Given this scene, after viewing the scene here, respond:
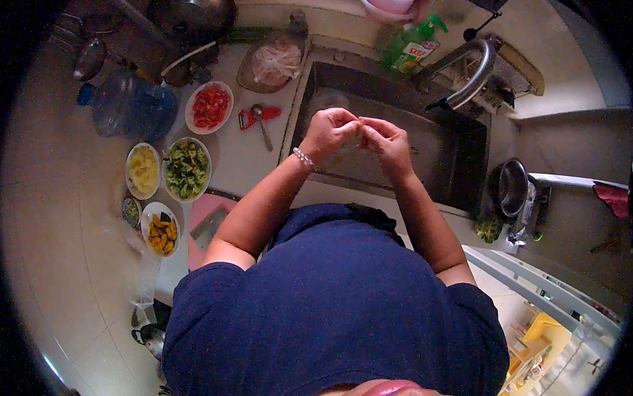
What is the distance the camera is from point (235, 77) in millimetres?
535

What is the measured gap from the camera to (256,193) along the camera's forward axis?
0.32 meters

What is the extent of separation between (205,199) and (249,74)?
1.334 ft

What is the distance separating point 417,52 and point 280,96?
1.349ft

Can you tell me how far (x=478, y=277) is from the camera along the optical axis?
1461 millimetres

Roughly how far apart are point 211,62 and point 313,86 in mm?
381

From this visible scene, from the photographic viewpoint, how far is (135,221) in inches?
21.56

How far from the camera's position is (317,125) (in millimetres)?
325

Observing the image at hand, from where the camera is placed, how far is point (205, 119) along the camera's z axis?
0.55 m

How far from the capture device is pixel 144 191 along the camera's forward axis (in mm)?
543

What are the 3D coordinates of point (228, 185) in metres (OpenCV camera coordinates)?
(-0.268, -0.039, 0.607)

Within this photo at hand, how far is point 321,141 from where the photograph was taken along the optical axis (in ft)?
1.06

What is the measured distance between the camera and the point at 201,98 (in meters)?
0.54

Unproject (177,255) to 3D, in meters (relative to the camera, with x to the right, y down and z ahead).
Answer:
(-0.472, 0.188, 0.586)

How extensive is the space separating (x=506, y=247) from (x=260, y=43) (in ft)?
4.15

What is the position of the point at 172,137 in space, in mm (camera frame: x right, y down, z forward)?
(-460, -194, 541)
